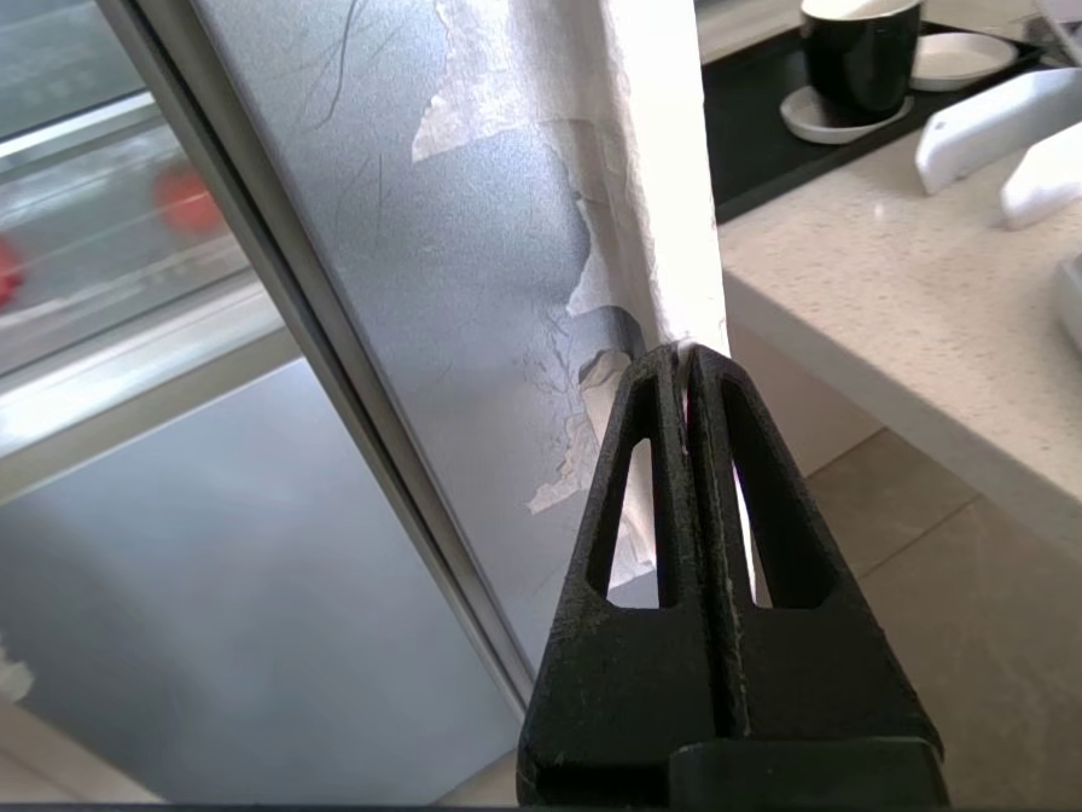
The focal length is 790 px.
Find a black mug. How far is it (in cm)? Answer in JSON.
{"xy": [859, 13], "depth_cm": 62.6}
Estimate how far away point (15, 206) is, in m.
0.603
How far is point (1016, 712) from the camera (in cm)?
110.1
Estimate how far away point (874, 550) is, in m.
1.330
